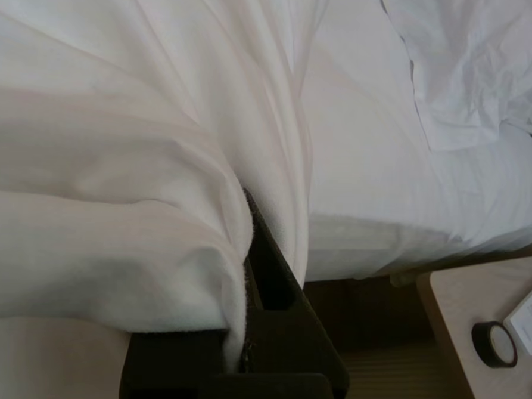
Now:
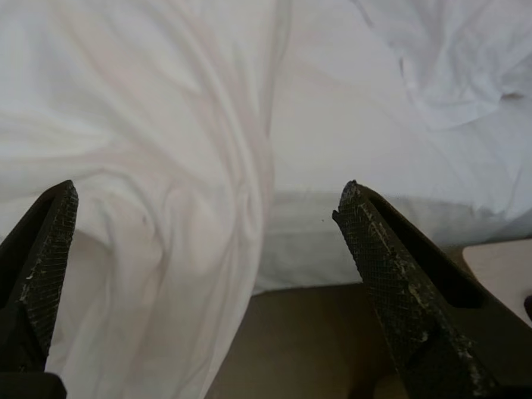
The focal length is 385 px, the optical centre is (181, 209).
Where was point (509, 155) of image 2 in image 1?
[489, 185]
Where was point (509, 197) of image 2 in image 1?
[479, 227]
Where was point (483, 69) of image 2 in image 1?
[495, 94]
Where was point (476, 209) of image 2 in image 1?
[451, 236]
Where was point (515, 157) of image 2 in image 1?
[493, 187]
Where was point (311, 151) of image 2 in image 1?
[320, 163]
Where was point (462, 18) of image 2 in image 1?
[487, 31]
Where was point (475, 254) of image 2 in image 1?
[439, 279]
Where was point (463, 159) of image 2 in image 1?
[454, 186]
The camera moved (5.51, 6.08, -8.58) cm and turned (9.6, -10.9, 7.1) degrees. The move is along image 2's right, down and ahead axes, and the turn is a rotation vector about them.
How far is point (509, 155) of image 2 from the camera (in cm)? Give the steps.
Match in image 1: (489, 185)
Lens distortion: too large to triangulate
Depth: about 49.7 cm
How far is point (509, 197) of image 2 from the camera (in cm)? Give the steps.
Match in image 1: (479, 227)
Lens distortion: too large to triangulate
Depth: about 49.3 cm
